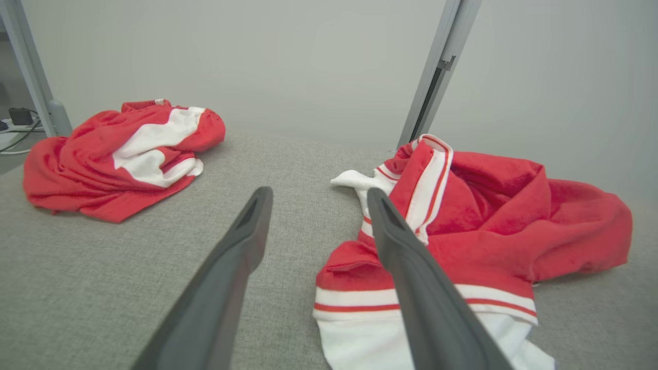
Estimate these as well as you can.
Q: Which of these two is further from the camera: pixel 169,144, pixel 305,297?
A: pixel 169,144
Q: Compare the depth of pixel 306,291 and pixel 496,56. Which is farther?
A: pixel 496,56
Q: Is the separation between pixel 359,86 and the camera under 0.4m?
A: no
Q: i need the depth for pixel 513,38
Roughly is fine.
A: ~0.57m
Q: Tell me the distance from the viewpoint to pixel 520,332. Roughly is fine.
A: ~0.16m
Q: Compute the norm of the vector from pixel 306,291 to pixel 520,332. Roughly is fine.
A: ~0.14m
